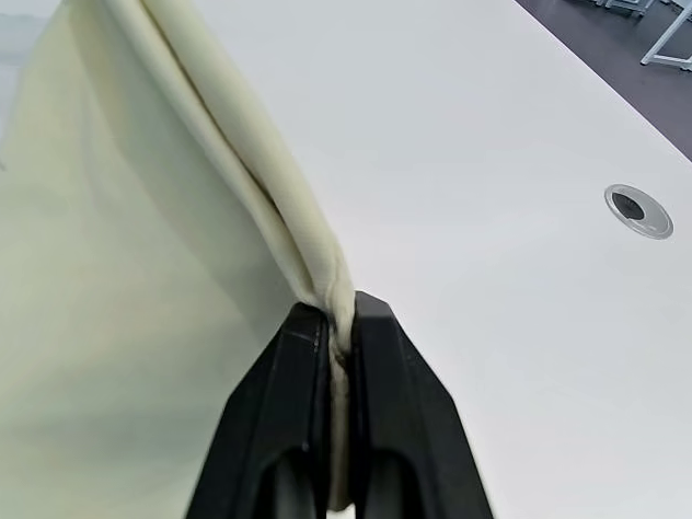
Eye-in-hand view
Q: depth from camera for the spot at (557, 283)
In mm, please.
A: 221 millimetres.
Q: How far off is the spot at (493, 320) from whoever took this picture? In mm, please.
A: 195 millimetres.
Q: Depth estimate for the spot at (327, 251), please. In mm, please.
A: 79 millimetres.
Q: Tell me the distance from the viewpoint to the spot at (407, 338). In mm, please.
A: 68 millimetres.
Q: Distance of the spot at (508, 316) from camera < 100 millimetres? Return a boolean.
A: False
